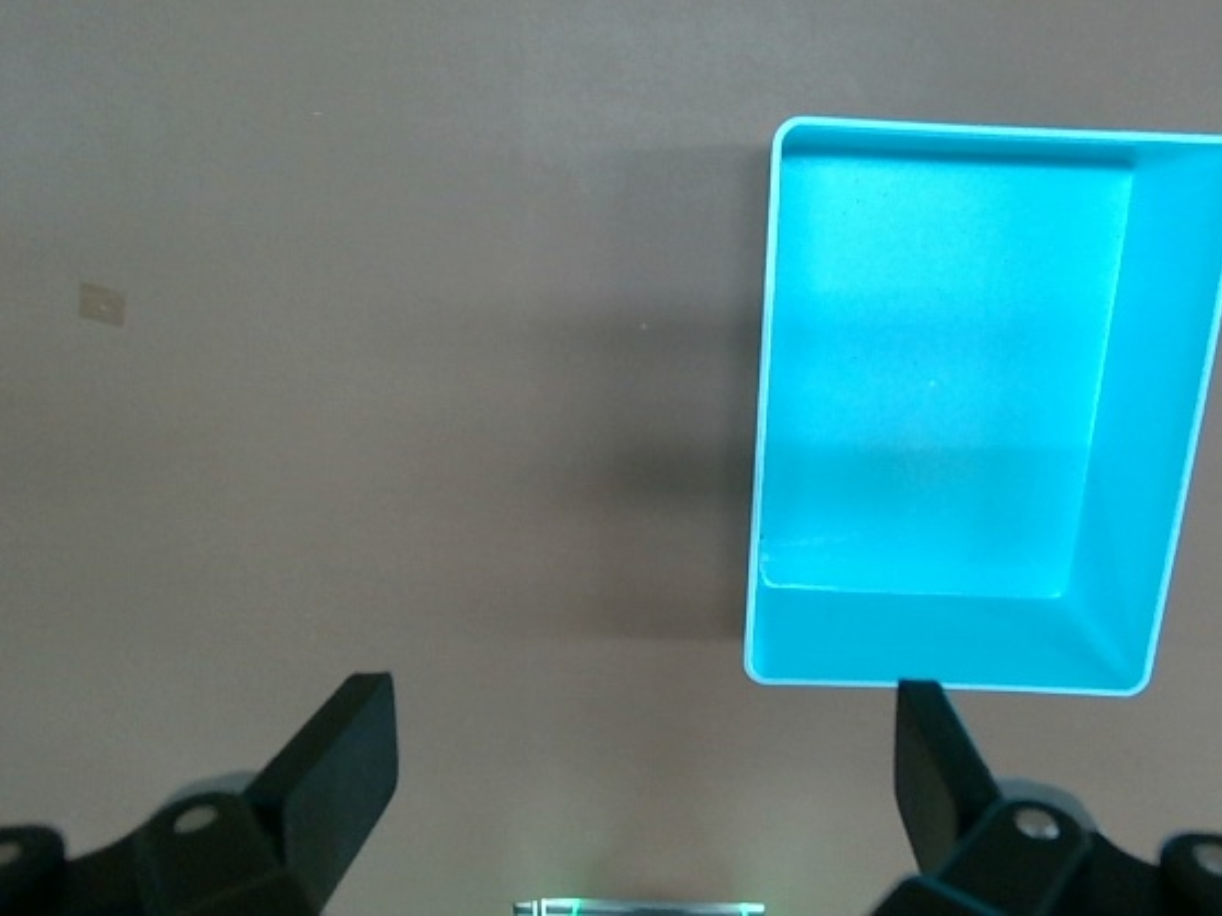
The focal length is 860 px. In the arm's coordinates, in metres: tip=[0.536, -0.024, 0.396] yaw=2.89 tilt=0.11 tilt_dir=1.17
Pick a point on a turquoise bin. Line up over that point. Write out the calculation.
Turquoise bin: pixel (996, 298)
Going straight down, the gripper lands at: (697, 346)
Offset right in the picture: about 0.191 m
Offset up in the picture: about 0.029 m
Picture right, in the arm's axes = (cos(yaw), sin(yaw)) = (cos(2.89), sin(2.89)) = (-0.969, 0.249)
Picture up, in the arm's axes = (-sin(yaw), cos(yaw)) = (-0.249, -0.969)
Move = offset right * picture right + offset up * picture up = 0.191 * (-0.969, 0.249) + 0.029 * (-0.249, -0.969) = (-0.192, 0.019) m
New position = tip + move = (0.536, -0.024) + (-0.192, 0.019) = (0.344, -0.005) m
Length of the move = sqrt((-0.192)^2 + 0.019^2) = 0.193 m
Already lined up (within 0.02 m)? 0.193 >= 0.02, so no
